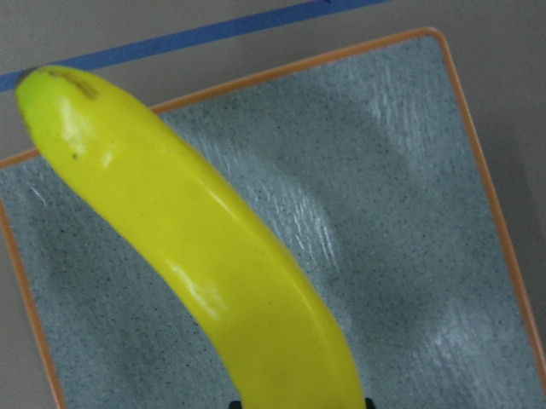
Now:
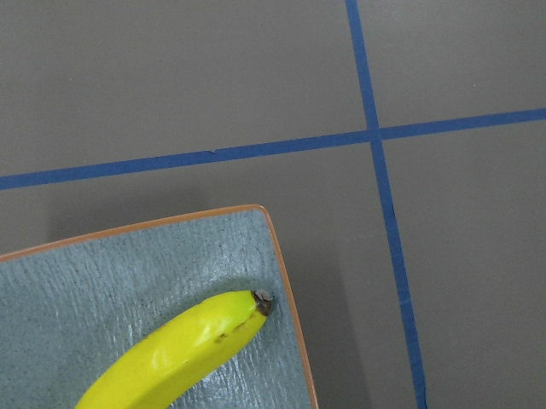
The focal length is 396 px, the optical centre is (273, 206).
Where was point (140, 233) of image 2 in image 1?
[259, 87]
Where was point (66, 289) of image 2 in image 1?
hidden
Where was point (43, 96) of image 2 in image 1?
out of view
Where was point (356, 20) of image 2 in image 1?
out of view
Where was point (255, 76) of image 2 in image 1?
out of view
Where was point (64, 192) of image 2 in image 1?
[147, 72]
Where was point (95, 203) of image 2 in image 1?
[186, 82]
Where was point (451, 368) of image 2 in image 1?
out of view
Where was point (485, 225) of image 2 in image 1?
out of view
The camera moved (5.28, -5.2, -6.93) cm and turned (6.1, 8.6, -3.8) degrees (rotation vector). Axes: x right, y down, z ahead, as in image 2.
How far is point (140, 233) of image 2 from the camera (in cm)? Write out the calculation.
Same point in image 1: (259, 87)
Lens distortion: small
Corrected for the turn = (259, 87) rotated by (-6.1, -8.6, 3.8) degrees = (206, 128)
Disparity in y = 128 − 233 = -105 px
Pixels from centre = 128 − 206 = -78 px
Depth = (focal length × move down − pixels from centre × move ahead) / disparity = (396 × (-5.2) − (-78) × (-6.93)) / (-105) = (-2059.2 − 540.54) / (-105) = -2599.74 / (-105) = 24.8 cm
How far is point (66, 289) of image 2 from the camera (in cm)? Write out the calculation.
Same point in image 1: hidden, so can't triangulate
Depth by eye ≈ 24.7 cm
